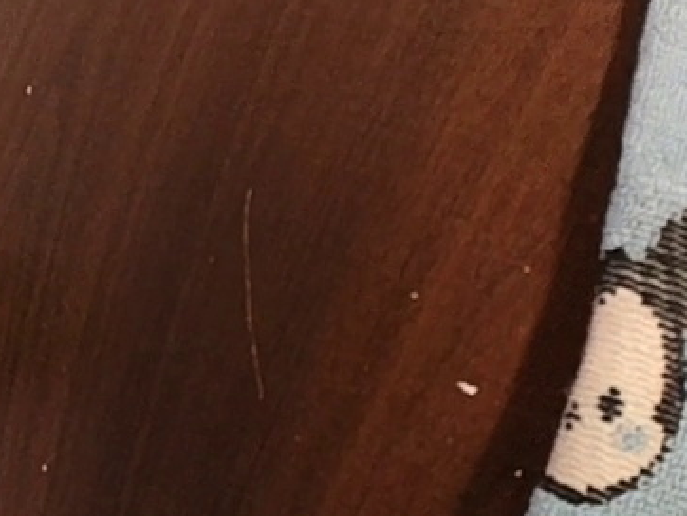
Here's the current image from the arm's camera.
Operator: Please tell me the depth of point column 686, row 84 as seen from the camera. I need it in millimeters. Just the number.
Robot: 113
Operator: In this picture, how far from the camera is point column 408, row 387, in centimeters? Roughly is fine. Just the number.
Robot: 14
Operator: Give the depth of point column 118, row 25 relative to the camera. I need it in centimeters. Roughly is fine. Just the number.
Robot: 21
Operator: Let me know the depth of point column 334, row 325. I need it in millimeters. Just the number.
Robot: 152
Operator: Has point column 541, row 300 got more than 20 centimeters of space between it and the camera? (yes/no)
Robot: No
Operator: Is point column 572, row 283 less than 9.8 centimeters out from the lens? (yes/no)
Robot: No
